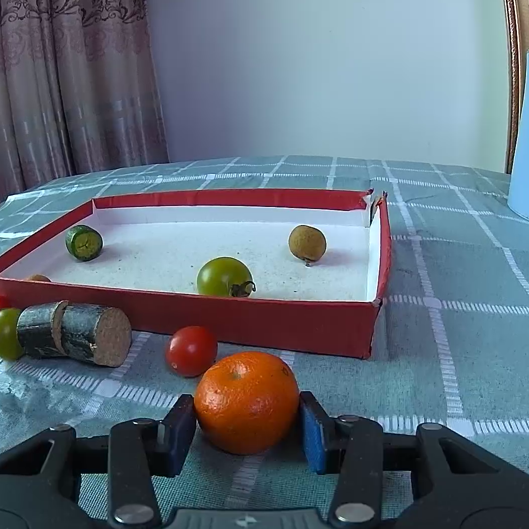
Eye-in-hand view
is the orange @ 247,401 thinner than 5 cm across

Yes.

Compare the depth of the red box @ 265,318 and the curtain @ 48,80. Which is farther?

The curtain.

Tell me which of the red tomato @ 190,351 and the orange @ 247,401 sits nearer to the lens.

The orange.

